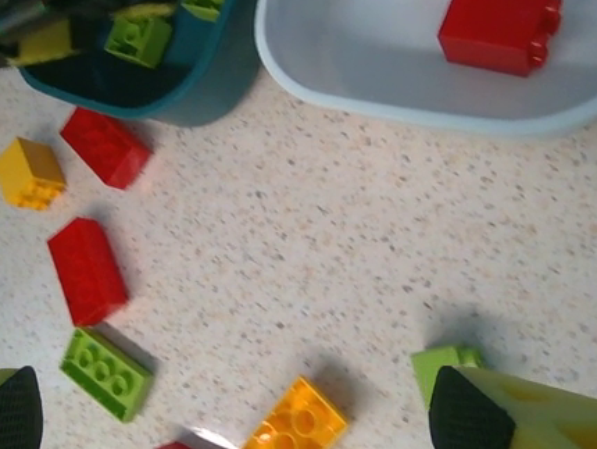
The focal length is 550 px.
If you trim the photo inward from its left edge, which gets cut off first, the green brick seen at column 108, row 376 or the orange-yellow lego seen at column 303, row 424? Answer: the green brick
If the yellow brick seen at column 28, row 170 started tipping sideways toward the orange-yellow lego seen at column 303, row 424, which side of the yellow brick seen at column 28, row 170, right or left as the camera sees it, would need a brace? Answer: right
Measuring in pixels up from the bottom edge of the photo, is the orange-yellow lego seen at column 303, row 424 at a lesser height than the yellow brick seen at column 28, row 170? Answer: yes
